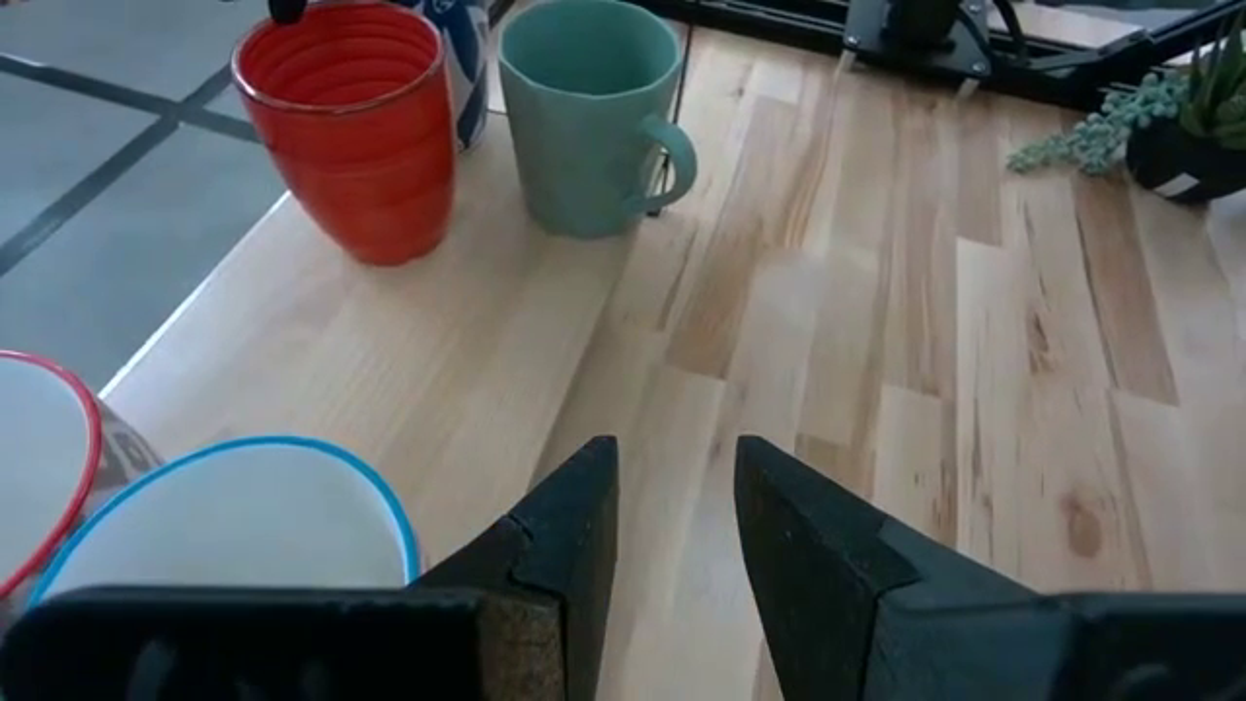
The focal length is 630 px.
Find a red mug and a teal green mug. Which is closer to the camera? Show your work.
Red mug: pixel (339, 74), depth ≈ 30.2 cm
Teal green mug: pixel (590, 57), depth ≈ 33.6 cm
Depths: 30.2 < 33.6
Closer: red mug
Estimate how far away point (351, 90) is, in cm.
30.8
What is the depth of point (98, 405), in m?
0.169
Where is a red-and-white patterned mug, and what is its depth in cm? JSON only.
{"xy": [74, 454], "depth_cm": 15.9}
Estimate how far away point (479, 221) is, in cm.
36.1
